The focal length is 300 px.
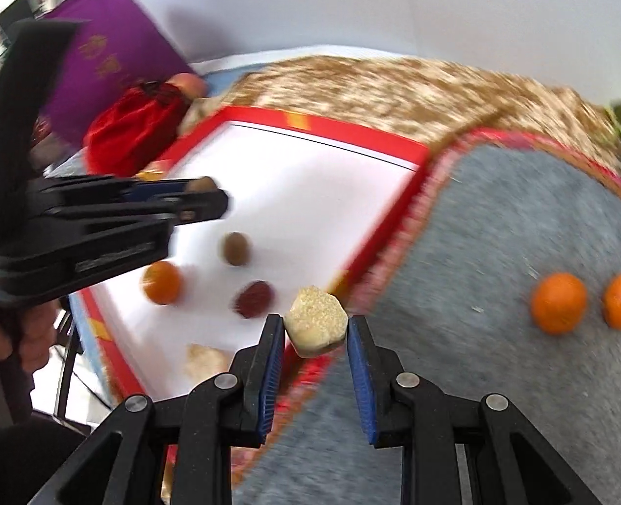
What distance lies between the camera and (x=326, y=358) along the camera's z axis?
160 mm

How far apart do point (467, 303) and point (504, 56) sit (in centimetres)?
29.6

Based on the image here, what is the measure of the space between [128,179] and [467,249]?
0.22m

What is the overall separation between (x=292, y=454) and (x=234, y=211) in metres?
0.20

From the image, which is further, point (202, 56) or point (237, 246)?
point (202, 56)

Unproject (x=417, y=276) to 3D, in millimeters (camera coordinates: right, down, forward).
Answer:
(66, 15, 179)

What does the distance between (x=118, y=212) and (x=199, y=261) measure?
0.12 meters

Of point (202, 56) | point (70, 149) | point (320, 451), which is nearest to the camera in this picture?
point (320, 451)

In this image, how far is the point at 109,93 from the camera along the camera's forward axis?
0.37 metres

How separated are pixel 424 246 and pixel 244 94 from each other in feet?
1.03

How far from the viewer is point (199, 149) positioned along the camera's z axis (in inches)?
13.11

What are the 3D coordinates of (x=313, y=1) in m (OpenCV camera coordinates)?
(0.004, -0.366, 0.328)

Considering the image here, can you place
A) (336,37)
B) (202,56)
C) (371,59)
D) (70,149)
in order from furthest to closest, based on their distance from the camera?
(202,56), (70,149), (336,37), (371,59)

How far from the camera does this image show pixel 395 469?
0.12 meters

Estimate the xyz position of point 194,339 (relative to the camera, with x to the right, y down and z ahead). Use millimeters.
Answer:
(-82, 62, 196)

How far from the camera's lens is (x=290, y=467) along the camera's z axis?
13.0 centimetres

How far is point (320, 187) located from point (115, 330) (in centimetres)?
21.9

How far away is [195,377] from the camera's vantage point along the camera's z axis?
167mm

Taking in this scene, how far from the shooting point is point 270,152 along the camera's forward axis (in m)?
0.29

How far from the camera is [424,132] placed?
23.3cm

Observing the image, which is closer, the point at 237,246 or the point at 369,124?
the point at 237,246

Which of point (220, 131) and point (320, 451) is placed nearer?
point (320, 451)

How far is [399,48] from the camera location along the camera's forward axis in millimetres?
326
